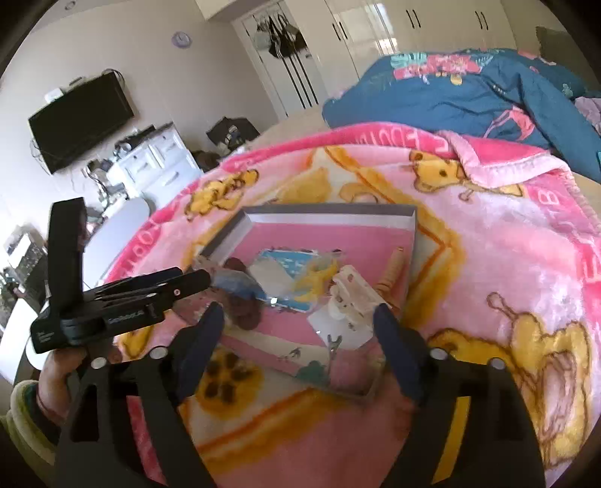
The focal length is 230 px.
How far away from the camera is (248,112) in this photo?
2.531 m

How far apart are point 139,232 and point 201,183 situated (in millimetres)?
246

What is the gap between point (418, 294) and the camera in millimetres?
211

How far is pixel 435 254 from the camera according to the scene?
0.764 ft

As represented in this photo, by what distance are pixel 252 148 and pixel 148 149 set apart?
80.2cm

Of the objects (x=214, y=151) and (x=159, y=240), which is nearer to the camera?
(x=159, y=240)

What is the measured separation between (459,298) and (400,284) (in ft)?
0.218

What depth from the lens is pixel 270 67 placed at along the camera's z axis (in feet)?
8.312

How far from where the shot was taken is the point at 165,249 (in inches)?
19.30

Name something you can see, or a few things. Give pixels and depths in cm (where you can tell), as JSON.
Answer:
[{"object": "cream clip", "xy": [353, 296], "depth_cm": 19.5}, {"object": "wall TV", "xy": [80, 120]}]

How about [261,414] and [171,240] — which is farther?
[171,240]

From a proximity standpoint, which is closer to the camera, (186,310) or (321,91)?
(186,310)

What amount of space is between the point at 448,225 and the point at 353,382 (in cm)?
22.5

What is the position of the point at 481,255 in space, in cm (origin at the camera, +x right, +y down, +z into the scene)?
(20.6, 1.0, 19.9)

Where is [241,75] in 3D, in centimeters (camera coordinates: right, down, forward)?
(-75.0, -226.2, 235.7)

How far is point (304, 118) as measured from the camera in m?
1.156

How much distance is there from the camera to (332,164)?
1.602 ft

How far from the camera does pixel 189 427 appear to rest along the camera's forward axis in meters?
0.173
